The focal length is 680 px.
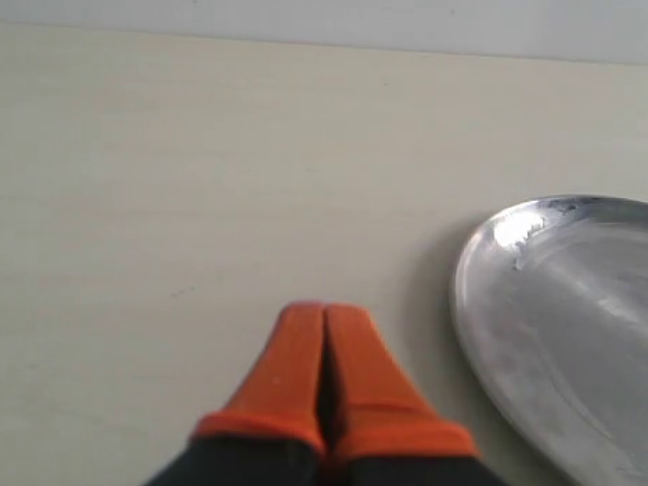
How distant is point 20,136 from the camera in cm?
47.6

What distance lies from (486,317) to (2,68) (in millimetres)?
431

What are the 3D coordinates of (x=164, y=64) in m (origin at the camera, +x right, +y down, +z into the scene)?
(-0.141, -0.157, 0.590)

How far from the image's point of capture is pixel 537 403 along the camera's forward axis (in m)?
0.342

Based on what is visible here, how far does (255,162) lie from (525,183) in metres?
0.200

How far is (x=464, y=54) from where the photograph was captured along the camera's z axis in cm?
68.4

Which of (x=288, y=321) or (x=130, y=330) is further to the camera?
(x=130, y=330)

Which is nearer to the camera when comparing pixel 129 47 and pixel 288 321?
pixel 288 321

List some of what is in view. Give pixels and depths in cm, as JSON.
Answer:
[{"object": "steel plate", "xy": [629, 360], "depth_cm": 37.6}]

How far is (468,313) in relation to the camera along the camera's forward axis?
376 mm

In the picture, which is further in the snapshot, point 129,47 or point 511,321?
point 129,47

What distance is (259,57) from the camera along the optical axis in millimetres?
623

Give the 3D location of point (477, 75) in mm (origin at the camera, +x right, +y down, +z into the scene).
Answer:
(148, -162, 648)

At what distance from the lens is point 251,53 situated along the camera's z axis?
0.629m

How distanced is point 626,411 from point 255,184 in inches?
10.14

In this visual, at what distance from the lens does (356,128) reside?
1.780 feet

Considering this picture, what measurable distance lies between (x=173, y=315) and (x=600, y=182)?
339mm

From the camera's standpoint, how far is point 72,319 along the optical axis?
353mm
